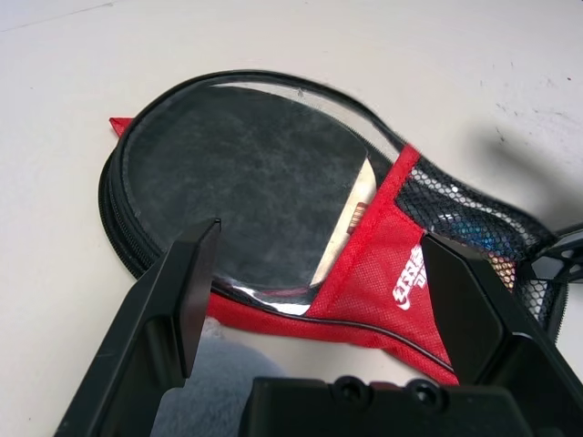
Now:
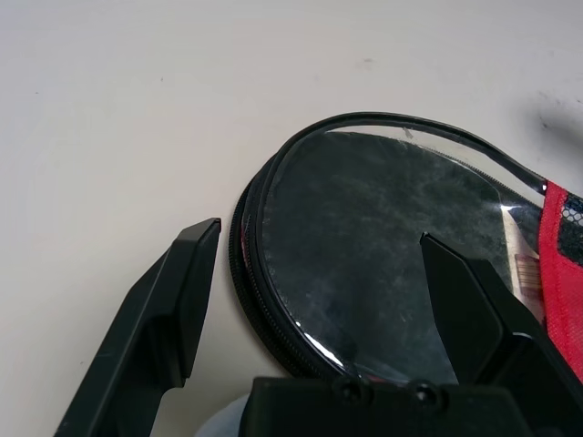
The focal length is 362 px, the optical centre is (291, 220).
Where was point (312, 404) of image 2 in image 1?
on the gripper
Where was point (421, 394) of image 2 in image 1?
on the gripper
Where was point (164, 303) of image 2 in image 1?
on the gripper
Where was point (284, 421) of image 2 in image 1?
on the gripper
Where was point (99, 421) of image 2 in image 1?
on the gripper
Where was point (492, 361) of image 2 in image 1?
on the gripper
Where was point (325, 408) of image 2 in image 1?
on the gripper
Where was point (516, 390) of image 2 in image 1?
on the gripper
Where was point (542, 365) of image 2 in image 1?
on the gripper
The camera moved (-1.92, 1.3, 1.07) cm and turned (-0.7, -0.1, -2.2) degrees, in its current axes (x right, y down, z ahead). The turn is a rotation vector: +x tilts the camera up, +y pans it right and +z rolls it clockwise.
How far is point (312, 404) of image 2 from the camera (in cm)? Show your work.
Same point in image 1: it moves with the camera, so can't triangulate
Estimated depth ≈ 5.8 cm
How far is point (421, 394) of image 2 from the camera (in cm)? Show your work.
Same point in image 1: it moves with the camera, so can't triangulate
Estimated depth ≈ 6.1 cm
